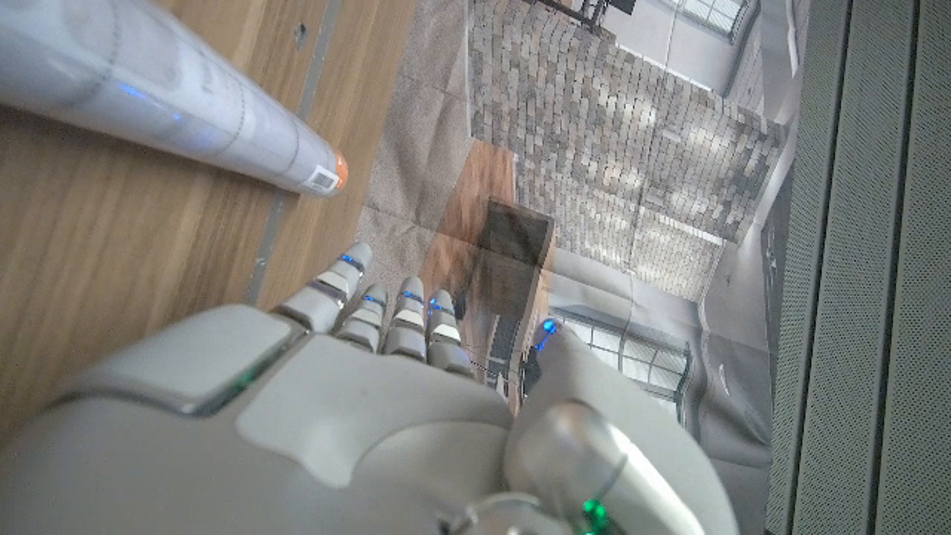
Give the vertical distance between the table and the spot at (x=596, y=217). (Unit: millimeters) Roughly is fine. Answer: 388
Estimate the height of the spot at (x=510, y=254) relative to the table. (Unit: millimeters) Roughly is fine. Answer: 246
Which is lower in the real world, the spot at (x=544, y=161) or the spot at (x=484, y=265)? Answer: spot at (x=484, y=265)
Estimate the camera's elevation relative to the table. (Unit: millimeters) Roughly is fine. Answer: 116
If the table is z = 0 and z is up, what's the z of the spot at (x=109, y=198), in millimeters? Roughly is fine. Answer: 0
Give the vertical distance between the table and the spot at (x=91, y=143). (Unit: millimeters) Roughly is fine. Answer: 0
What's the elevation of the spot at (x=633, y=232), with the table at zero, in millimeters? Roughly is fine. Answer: 466
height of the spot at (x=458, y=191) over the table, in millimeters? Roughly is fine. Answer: 137
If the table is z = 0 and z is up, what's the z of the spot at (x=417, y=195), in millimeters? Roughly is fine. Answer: 73
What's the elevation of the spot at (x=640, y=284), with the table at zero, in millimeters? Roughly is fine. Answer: 493
